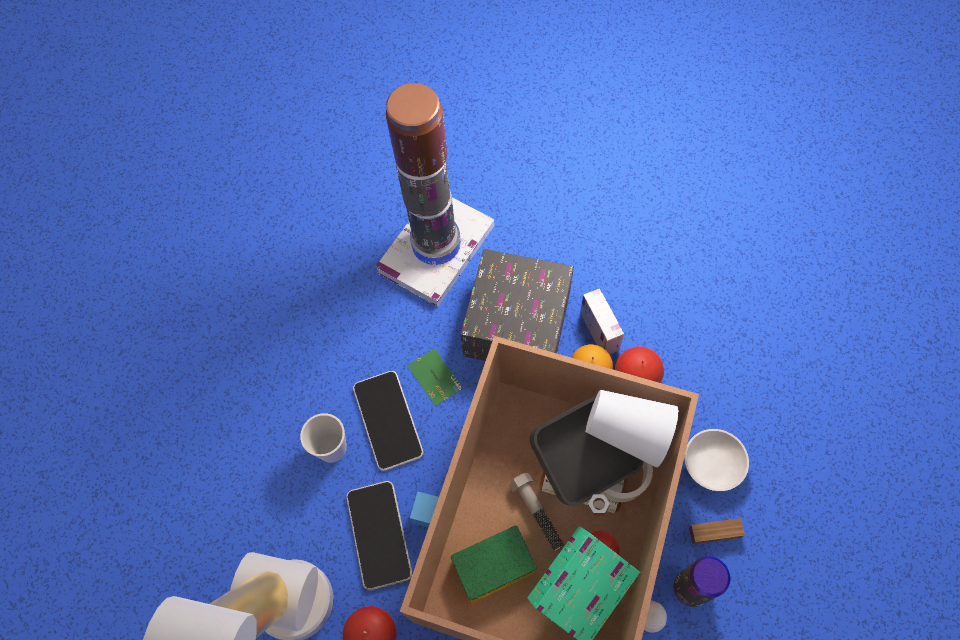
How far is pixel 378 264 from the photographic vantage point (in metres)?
1.465

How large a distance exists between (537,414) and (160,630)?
2.173 ft

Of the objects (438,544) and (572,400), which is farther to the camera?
(572,400)

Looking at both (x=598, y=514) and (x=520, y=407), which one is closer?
(x=598, y=514)

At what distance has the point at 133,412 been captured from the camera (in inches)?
54.94

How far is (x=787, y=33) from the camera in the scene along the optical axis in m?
1.670

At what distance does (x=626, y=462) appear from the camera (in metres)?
1.238

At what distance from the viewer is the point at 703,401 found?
1372 millimetres

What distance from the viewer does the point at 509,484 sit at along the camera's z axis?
1.306m

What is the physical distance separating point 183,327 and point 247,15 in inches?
27.09

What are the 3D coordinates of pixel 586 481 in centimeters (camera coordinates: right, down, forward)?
(15.2, 23.0, 122.2)

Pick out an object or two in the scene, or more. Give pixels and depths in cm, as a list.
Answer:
- box (583,586): 115.6 cm
- bowl (716,460): 132.8 cm

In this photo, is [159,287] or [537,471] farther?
[159,287]

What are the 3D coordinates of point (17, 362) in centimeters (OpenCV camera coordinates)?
(-77.6, 7.1, 143.9)

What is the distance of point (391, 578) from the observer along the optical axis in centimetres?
126.8

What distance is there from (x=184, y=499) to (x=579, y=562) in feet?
2.040

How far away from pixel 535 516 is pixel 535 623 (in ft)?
0.496

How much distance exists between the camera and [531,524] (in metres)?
1.298
